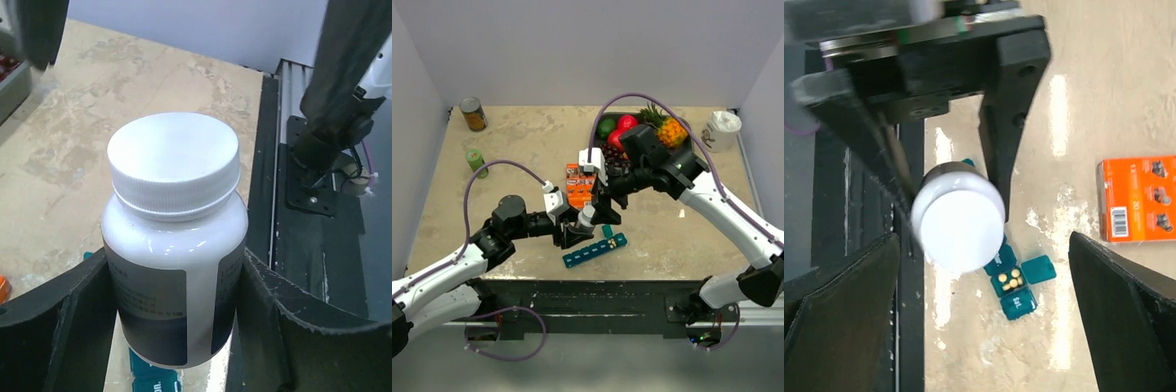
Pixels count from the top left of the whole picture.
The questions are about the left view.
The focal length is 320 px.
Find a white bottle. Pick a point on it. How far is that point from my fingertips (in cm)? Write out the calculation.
Where the fingertips would meet: pixel (178, 251), depth: about 14.8 cm
White bottle: pixel (175, 246), depth: about 9.1 cm
Ahead = object depth - fingertip depth = 9.1 - 14.8 = -5.7 cm
Right of the fingertips: about 0.2 cm
Down from the fingertips: about -1.1 cm
Straight-line distance = sqrt(ahead^2 + right^2 + down^2) = sqrt((-5.7)^2 + 0.2^2 + (-1.1)^2) = 5.8 cm
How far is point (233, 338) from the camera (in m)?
0.325
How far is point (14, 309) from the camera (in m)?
0.075
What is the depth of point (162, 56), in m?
0.611
